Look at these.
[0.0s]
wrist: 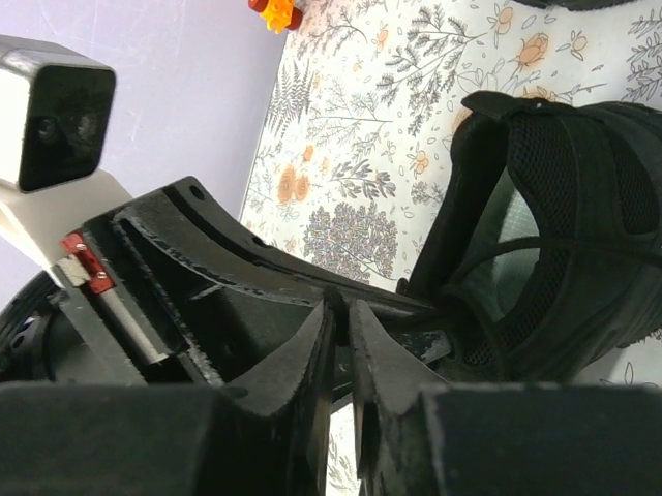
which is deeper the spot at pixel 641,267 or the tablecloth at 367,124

The tablecloth at 367,124.

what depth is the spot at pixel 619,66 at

~222 mm.

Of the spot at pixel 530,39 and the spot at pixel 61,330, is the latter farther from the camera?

No.

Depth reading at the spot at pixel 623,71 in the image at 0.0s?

~220 mm.

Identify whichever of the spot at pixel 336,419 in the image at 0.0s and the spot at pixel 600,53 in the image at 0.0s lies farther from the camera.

The spot at pixel 336,419 in the image at 0.0s.

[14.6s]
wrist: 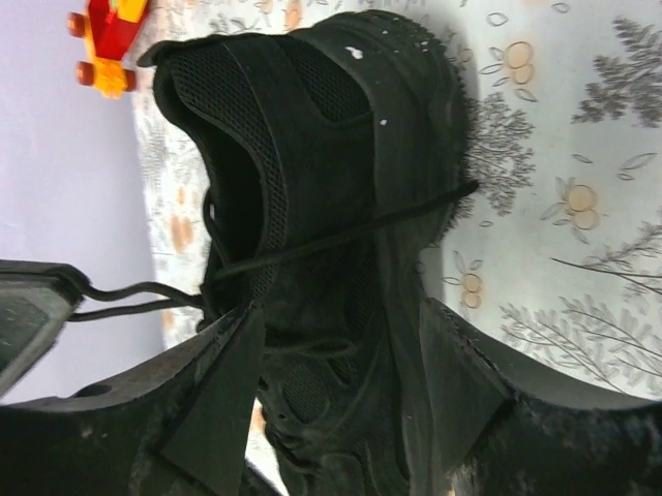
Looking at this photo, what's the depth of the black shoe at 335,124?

~158 mm.

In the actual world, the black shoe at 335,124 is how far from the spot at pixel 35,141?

~624 mm.

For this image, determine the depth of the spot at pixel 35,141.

~621 mm.

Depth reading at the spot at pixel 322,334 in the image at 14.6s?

~171 mm.

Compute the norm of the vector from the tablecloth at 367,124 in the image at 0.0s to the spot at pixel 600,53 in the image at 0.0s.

~206 mm.

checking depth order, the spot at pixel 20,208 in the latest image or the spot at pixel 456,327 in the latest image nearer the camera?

The spot at pixel 456,327 in the latest image.

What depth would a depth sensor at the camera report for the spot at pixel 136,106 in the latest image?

~588 mm.

